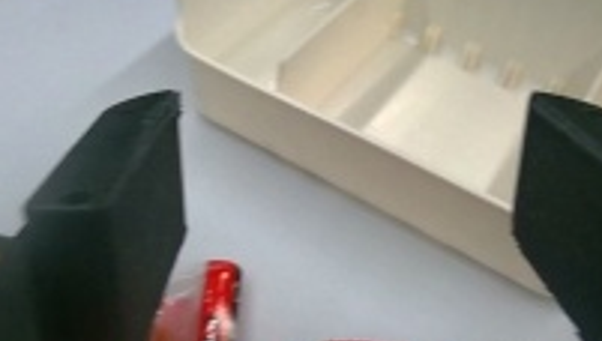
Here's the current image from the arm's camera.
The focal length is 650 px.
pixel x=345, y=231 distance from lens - 11.7 inches
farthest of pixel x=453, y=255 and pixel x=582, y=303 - pixel x=453, y=255
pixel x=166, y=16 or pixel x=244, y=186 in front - pixel x=244, y=186
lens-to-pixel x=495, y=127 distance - 13.6 inches
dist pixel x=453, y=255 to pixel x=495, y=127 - 3.5 inches
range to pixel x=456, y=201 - 10.2 inches
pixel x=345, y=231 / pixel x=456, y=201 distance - 2.3 inches
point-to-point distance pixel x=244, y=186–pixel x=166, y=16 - 5.7 inches
